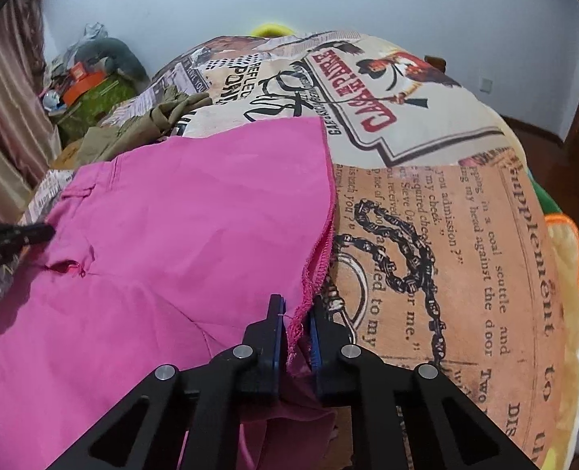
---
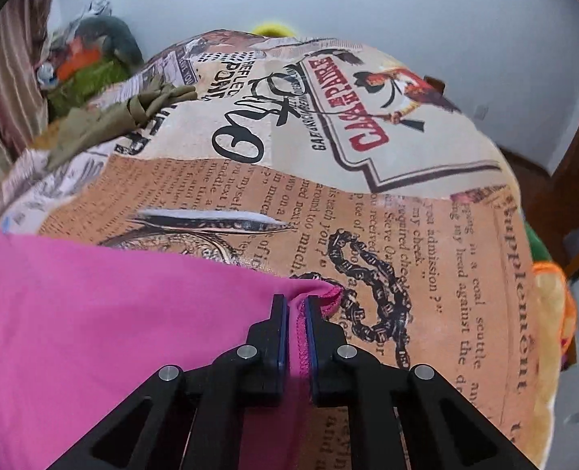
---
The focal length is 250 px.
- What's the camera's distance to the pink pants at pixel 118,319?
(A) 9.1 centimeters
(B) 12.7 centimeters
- A
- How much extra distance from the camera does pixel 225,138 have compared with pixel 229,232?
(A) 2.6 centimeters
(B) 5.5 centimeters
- B
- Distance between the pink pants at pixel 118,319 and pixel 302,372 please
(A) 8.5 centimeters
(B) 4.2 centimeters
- A
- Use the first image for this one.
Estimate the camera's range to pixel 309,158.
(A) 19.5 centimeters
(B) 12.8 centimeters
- A
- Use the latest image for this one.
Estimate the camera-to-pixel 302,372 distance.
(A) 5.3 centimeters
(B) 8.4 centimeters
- B
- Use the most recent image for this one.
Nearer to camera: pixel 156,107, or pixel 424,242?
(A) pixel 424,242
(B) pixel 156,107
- A
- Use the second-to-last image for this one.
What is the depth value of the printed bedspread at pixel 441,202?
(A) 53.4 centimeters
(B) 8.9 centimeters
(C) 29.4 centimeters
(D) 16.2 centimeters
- D
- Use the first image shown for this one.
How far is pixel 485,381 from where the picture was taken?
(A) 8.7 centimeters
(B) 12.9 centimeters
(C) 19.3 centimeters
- A
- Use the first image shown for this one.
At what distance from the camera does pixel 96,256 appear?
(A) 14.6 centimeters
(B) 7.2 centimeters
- A
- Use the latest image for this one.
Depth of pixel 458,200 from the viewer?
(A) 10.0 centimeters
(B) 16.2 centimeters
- B
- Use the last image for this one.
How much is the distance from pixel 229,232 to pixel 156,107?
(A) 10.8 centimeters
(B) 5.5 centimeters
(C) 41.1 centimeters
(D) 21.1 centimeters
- D
